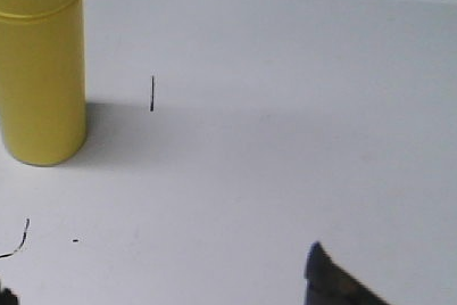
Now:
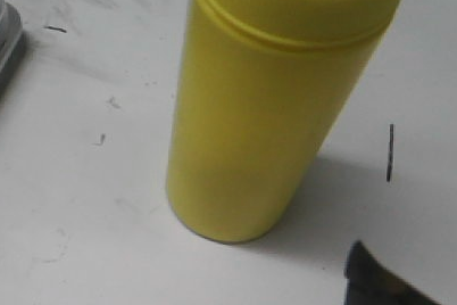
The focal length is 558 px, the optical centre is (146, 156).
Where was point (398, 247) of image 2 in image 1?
[159, 149]
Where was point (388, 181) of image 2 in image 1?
[151, 111]
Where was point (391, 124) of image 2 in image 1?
[152, 75]
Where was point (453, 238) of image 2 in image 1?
[192, 138]
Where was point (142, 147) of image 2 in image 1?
out of view
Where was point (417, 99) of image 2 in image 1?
[168, 58]
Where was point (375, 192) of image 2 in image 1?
[144, 119]
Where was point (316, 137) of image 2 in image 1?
[73, 76]
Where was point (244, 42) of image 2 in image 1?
[4, 20]
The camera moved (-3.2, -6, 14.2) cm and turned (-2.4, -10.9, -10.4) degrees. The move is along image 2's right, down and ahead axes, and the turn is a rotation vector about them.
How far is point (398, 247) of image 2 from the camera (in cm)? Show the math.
Same point in image 1: (159, 149)
Lens distortion: small
With the camera's turn undone = (159, 149) rotated by (2.4, 10.9, 10.4) degrees = (270, 138)
Shift in x = 270 − 398 = -128 px
Pixels from centre = 270 − 146 = 124 px
Depth = (focal length × move right − pixels from centre × move ahead) / shift = (558 × (-3.2) − 124 × 14.2) / (-128) = (-1785.6 − 1760.8) / (-128) = -3546.4 / (-128) = 27.7 cm
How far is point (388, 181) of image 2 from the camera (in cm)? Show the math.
Same point in image 1: (151, 111)
Lens distortion: small
With the camera's turn undone = (151, 111) rotated by (2.4, 10.9, 10.4) degrees = (269, 98)
Shift in x = 269 − 388 = -119 px
Pixels from centre = 269 − 146 = 123 px
Depth = (focal length × move right − pixels from centre × move ahead) / shift = (558 × (-3.2) − 123 × 14.2) / (-119) = (-1785.6 − 1746.6) / (-119) = -3532.2 / (-119) = 29.7 cm
